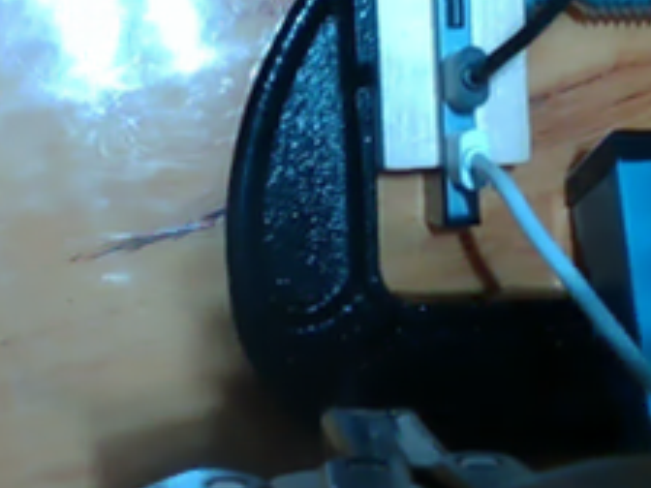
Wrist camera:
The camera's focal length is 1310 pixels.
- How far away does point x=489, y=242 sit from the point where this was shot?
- Approximately 383 mm
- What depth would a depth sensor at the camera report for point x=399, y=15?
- Approximately 352 mm
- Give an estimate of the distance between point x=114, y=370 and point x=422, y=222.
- Approximately 98 mm
